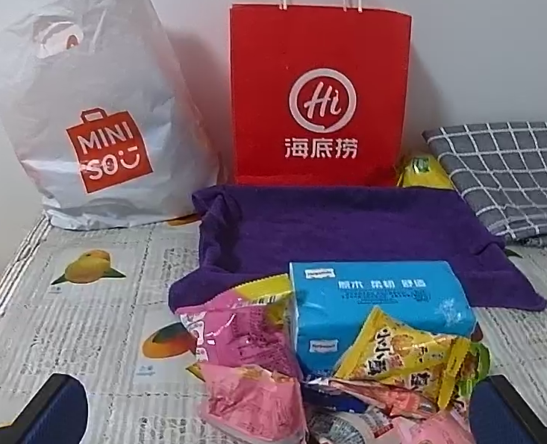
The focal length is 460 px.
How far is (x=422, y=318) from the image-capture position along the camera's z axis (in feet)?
1.16

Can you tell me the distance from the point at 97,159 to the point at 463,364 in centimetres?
46.2

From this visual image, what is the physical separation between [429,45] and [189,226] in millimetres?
448

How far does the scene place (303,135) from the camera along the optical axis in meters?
0.58

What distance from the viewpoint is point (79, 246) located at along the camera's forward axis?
21.38 inches

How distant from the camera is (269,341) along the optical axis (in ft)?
1.13

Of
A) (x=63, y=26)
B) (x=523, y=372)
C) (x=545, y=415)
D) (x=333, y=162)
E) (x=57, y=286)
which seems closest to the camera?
(x=545, y=415)

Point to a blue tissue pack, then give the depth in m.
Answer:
(388, 301), 0.367 m

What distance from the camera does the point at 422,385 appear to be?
29.7cm

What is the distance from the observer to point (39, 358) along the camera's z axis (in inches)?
14.72

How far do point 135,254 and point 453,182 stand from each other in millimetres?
439

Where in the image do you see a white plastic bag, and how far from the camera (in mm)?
(101, 118), 507 mm

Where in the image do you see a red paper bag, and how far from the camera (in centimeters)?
(322, 95), 55.9 centimeters

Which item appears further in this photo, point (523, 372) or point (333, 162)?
point (333, 162)

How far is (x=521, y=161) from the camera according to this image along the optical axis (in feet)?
2.16

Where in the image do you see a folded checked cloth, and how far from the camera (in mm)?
(530, 181), 634 mm

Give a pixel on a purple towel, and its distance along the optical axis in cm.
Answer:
(348,237), 56.2 cm

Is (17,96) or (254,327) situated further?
(17,96)

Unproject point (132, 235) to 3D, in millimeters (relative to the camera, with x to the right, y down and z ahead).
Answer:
(-180, 16, 568)

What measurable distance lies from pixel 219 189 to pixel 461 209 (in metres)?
0.32

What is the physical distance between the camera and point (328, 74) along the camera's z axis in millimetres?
547

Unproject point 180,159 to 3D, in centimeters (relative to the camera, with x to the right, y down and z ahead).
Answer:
(-11.5, -7.8, 55.8)
